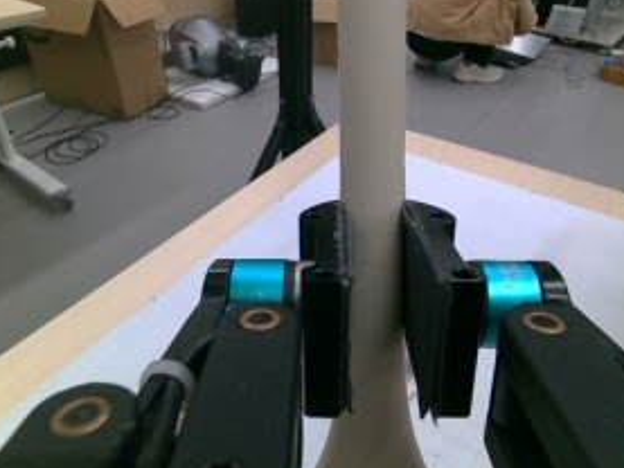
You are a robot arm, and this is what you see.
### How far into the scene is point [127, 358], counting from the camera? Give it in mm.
~418 mm

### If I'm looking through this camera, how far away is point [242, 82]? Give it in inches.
~94.1 in

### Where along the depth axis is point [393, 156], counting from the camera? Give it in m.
~0.092 m

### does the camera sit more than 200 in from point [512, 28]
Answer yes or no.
No

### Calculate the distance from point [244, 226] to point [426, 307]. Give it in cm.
~49.3 cm

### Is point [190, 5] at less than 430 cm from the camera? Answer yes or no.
Yes

